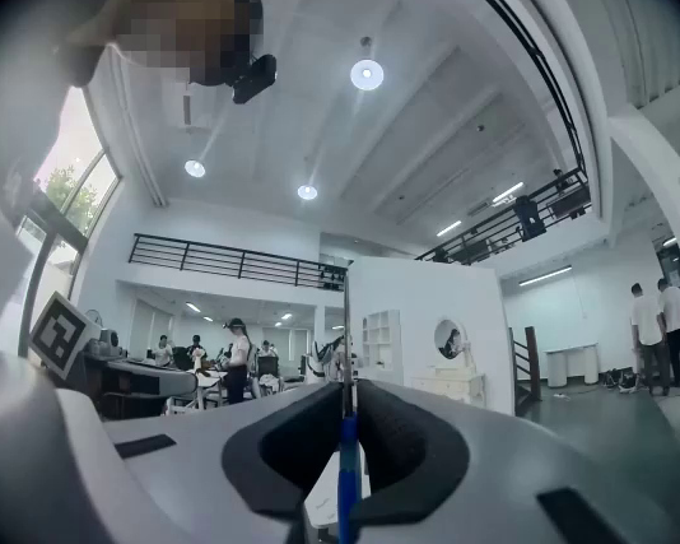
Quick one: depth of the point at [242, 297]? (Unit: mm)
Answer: Estimated at 4196 mm.
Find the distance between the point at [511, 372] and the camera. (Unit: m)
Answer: 1.518 m from the camera.
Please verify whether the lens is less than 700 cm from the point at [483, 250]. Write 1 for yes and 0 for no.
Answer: 1
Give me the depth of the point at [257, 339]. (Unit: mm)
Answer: Somewhere near 7971 mm.
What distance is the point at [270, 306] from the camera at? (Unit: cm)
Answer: About 496.0 cm.
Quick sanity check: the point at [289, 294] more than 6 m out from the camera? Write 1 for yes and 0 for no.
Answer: 0
